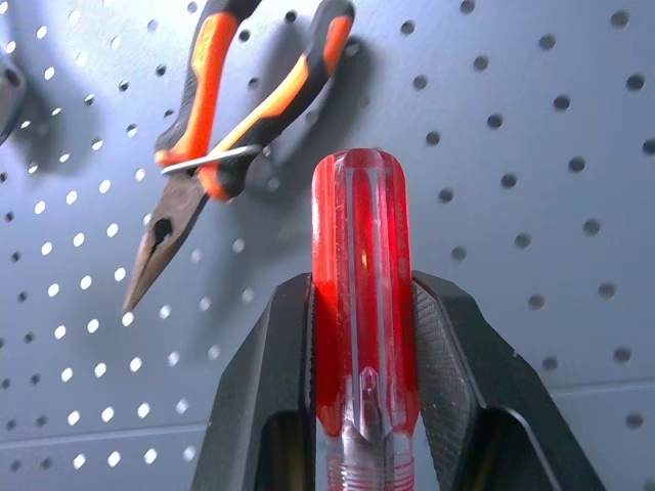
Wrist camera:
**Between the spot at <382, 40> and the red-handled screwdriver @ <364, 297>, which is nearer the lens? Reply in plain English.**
Looking at the red-handled screwdriver @ <364, 297> and the spot at <382, 40>, the camera sits closer to the red-handled screwdriver @ <364, 297>.

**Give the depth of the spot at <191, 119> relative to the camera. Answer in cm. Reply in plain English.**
From where the picture was taken, the spot at <191, 119> is about 17 cm away.

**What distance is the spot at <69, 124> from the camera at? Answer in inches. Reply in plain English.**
The range from the camera to the spot at <69, 124> is 9 in.

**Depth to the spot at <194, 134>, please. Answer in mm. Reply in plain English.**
In camera coordinates, the spot at <194, 134> has a depth of 173 mm.

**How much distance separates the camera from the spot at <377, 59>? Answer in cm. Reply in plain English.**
From the viewpoint of this photo, the spot at <377, 59> is 18 cm away.

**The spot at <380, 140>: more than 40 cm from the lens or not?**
no

